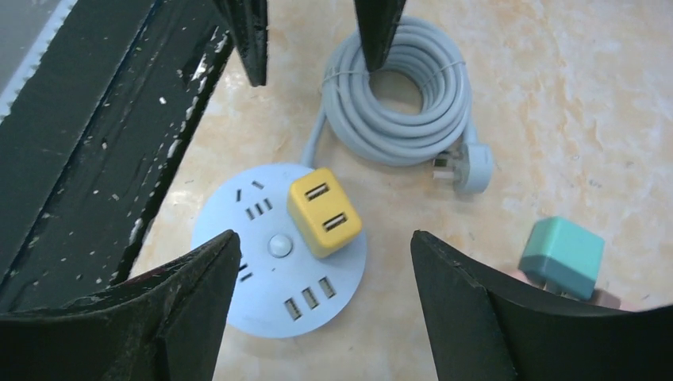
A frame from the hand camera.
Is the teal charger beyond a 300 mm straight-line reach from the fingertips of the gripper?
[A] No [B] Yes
[A] No
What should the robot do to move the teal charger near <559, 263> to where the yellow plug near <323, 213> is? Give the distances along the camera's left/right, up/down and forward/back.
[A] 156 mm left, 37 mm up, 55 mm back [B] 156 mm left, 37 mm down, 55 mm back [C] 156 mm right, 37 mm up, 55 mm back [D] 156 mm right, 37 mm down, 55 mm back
[A] 156 mm left, 37 mm up, 55 mm back
